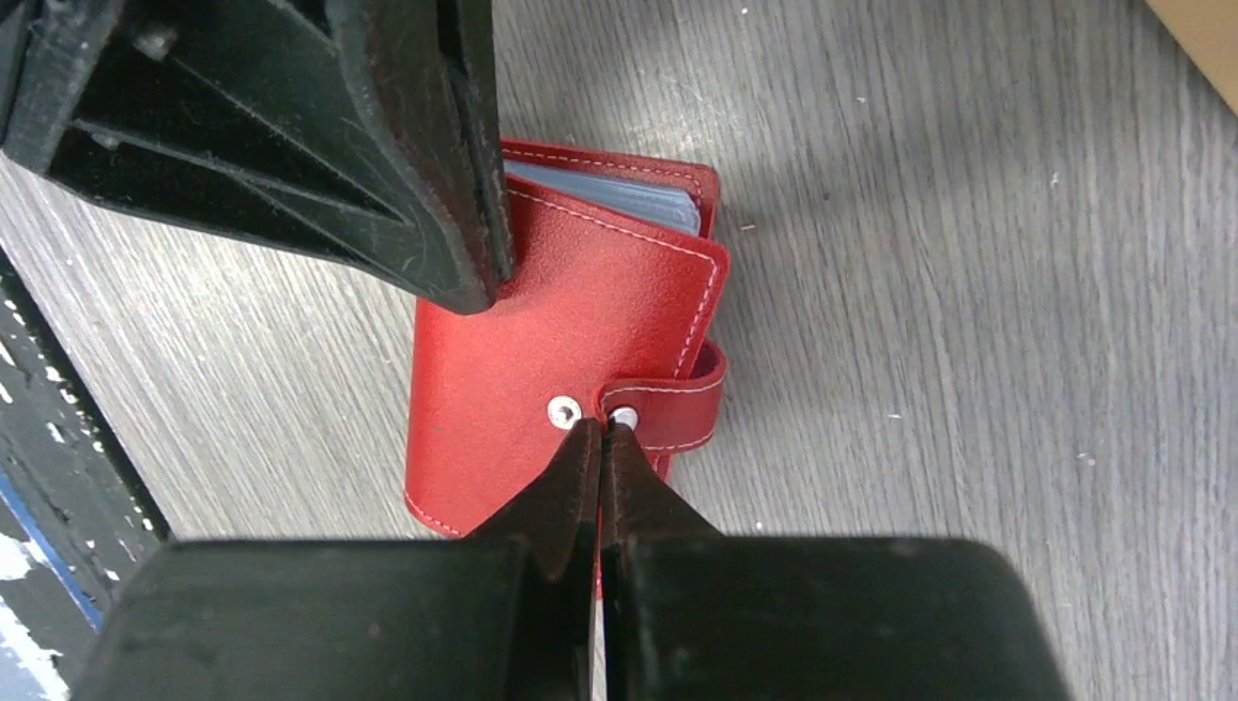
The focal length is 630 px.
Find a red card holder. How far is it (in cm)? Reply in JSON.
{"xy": [590, 332], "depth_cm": 14.7}
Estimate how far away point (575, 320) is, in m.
0.147
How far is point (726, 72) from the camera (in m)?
0.144
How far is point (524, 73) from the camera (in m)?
0.154
